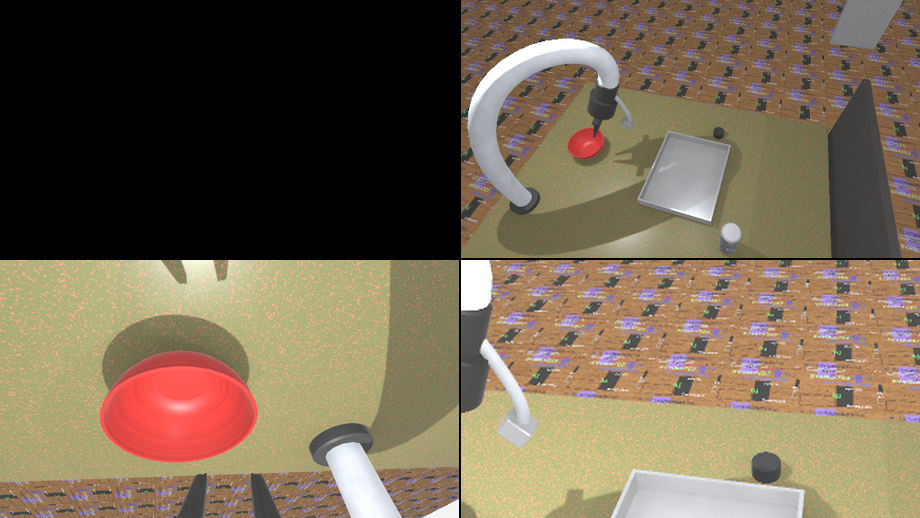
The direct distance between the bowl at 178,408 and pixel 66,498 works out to 255.2 cm.
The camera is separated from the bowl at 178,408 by 28.7 cm.
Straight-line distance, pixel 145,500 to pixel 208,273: 270.6 cm.
